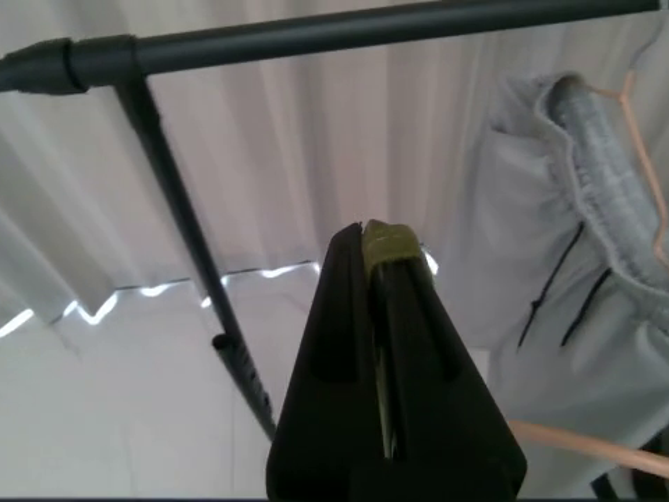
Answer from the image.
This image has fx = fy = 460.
- Is it point (597, 197) or point (608, 78) that's farther from the camera?
A: point (608, 78) B: point (597, 197)
- A
- Camera-to-point (82, 444) range?
A: 1.28m B: 2.01m C: 3.18m D: 0.81m
- A
- I'd like the distance from the camera to point (278, 367).
A: 0.75m B: 1.39m
- B
